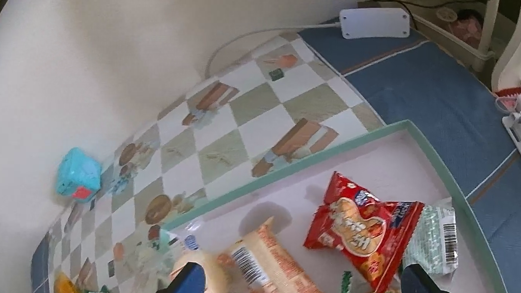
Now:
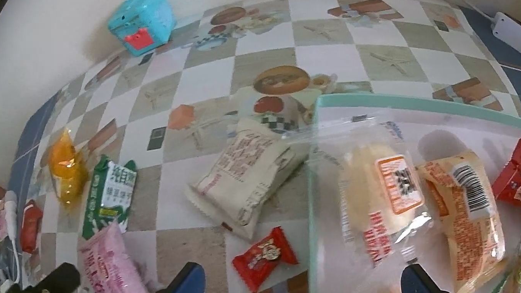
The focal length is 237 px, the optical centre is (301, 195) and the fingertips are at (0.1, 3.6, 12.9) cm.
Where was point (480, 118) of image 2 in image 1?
[284, 177]
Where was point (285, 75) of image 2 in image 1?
[158, 205]
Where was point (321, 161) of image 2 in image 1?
[163, 275]
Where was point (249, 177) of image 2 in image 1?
[147, 288]
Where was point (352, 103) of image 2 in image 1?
[182, 222]
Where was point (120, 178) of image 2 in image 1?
out of view
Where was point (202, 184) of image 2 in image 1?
out of view
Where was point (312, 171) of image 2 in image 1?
[164, 281]
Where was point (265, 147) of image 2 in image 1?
[150, 268]
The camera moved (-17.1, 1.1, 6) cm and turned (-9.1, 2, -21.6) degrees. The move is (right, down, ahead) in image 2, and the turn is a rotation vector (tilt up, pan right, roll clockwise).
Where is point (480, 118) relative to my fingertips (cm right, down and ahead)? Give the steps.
In image 1: (284, 177)
Lens distortion: too large to triangulate
Estimated depth ~ 16.3 cm
Right of the camera ~ 16.6 cm
Down from the camera ~ -7.0 cm
Offset = (right, down, depth) - fingertips = (16.6, -7.0, 16.3) - (0.1, 3.6, 12.9) = (16.5, -10.6, 3.4) cm
Would the fingertips close on that exact spot? no
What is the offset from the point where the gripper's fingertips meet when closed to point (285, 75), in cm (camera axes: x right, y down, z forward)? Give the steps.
In image 1: (158, 205)
Lens distortion: too large to triangulate
Estimated depth ~ 20.7 cm
Right of the camera ~ -1.5 cm
Down from the camera ~ -11.5 cm
Offset = (right, down, depth) - fingertips = (-1.5, -11.5, 20.7) - (0.1, 3.6, 12.9) = (-1.6, -15.1, 7.8) cm
Would the fingertips close on that exact spot? no
